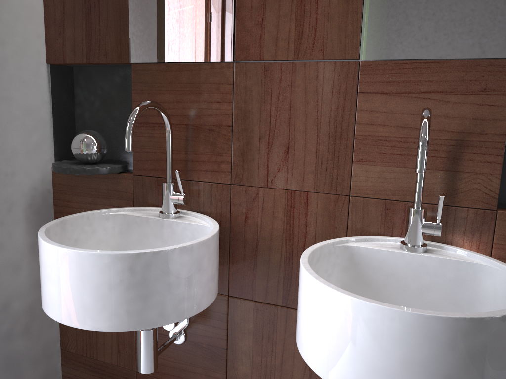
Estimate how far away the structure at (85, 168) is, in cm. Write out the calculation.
Edges: (52, 167), (128, 167)
True size ≈ 23.3 cm
Size in the image = 128 − 52 = 76 px
Focal length ≈ 440 px
Depth = focal length × true size ÷ size in the image = 440 × 23.3 ÷ 76 = 134.9 cm
